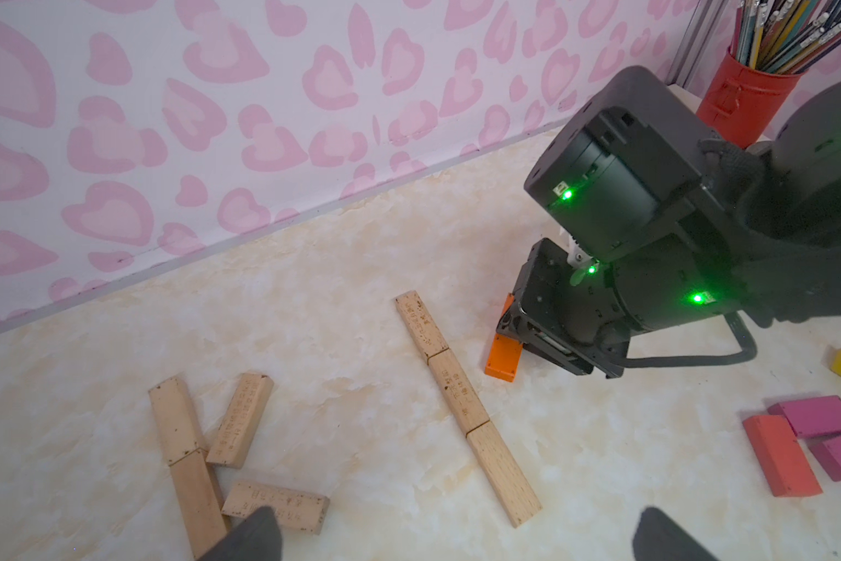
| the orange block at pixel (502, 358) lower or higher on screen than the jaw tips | higher |
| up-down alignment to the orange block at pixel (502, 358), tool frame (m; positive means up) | -0.091 |
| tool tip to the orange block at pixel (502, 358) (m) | 0.235 |
